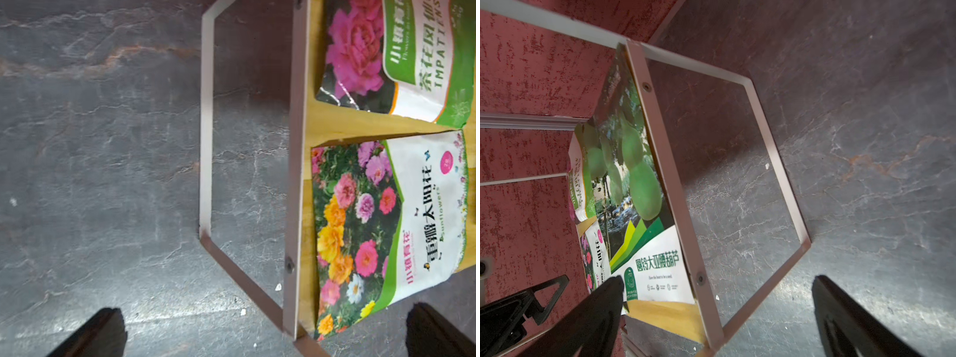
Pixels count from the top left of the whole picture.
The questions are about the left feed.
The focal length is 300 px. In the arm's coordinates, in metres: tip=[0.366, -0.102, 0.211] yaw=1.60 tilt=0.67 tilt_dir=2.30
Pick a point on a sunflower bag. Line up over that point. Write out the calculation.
Sunflower bag: at (393, 218)
Spot straight below the gripper: (148, 201)
Offset right in the picture ≈ 0.114 m
Offset up in the picture ≈ 0.007 m, ignoring height (the point only appears below the landing spot because of the viewpoint)
Picture right, in the arm's axes = (cos(yaw), sin(yaw)) = (cos(1.60), sin(1.60)) = (-0.029, 1.000)
Picture up, in the arm's axes = (-sin(yaw), cos(yaw)) = (-1.000, -0.029)
Move = offset right · picture right + offset up · picture up = 0.114 · (-0.029, 1.000) + 0.007 · (-1.000, -0.029) = (-0.010, 0.114) m
Target = tip + move = (0.366, -0.102) + (-0.010, 0.114) = (0.356, 0.012) m
Length of the move = √((-0.010)² + 0.114²) = 0.114 m
Lined up to begin with (within 0.02 m)? 0.114 ≥ 0.02, so no
